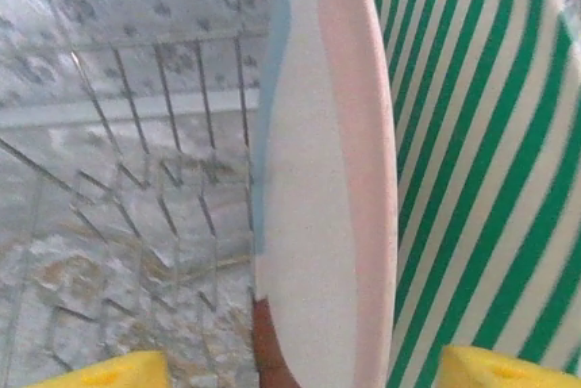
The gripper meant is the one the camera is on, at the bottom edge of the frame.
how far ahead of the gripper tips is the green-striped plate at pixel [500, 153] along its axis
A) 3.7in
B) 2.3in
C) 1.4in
A
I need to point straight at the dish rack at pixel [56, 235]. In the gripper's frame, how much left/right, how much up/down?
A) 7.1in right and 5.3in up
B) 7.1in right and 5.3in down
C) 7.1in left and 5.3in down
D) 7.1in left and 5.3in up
C
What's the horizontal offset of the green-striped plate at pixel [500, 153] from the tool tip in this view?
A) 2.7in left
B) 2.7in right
B
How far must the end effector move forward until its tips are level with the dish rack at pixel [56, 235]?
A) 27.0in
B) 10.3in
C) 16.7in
B
